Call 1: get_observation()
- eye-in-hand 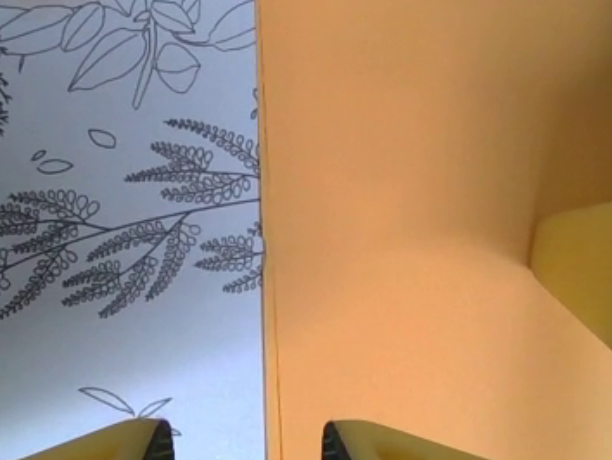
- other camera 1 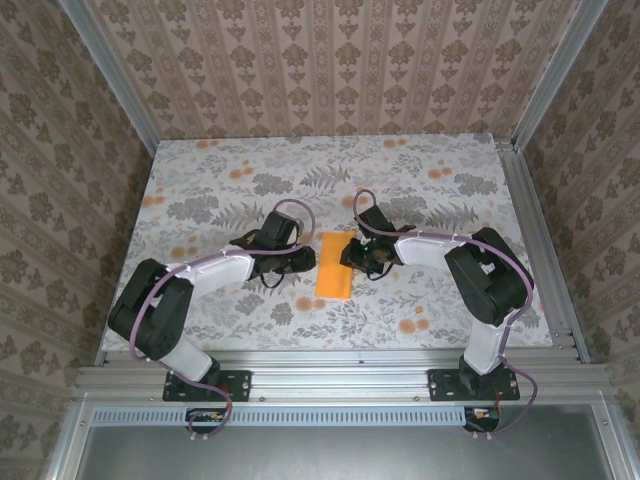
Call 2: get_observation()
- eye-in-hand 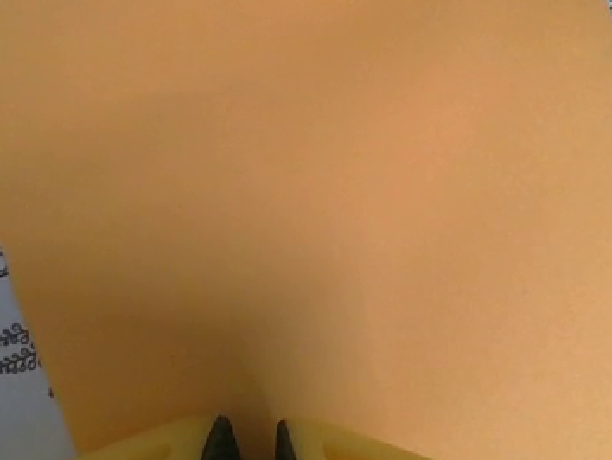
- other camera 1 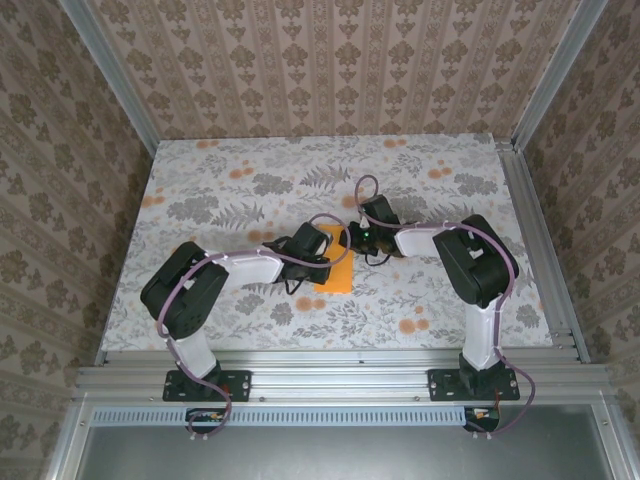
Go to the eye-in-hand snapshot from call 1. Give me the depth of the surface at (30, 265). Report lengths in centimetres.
11.7 centimeters
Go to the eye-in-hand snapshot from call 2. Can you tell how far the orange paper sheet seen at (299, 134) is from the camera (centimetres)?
9.6 centimeters
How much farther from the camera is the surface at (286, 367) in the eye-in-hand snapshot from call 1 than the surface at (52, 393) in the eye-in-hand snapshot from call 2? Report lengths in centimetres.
5.9 centimeters
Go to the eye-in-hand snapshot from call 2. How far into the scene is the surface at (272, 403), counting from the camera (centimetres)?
9.5 centimeters
